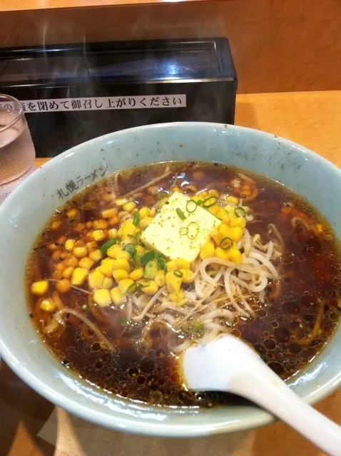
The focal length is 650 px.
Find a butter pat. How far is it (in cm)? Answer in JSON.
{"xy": [175, 226], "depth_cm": 36.8}
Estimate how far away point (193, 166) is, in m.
0.422
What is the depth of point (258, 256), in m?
0.363
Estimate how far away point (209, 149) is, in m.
0.413
